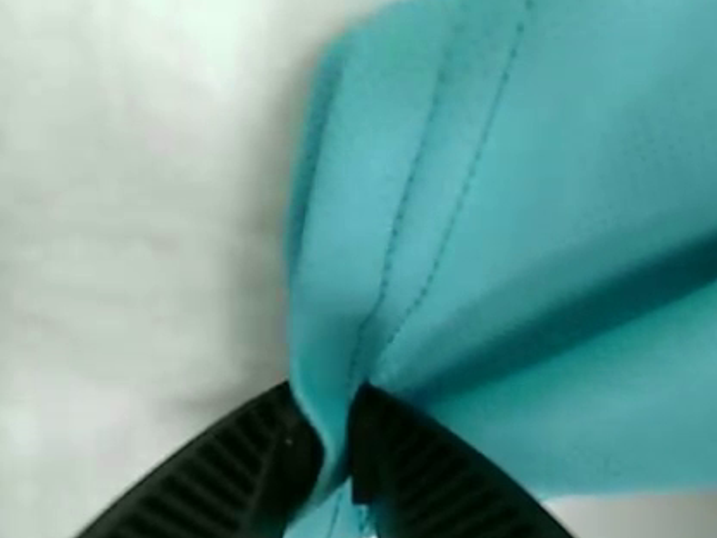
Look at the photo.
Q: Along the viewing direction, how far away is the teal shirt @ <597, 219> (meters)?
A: Roughly 0.100 m.
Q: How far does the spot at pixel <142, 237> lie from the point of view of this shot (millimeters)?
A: Roughly 102 mm.
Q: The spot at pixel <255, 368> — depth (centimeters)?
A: Roughly 11.1 cm.
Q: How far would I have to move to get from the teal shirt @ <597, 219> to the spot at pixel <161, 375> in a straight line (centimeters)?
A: Roughly 6.4 cm.
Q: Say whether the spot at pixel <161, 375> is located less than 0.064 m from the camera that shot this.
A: No.
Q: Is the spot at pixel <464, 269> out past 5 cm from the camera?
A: Yes.
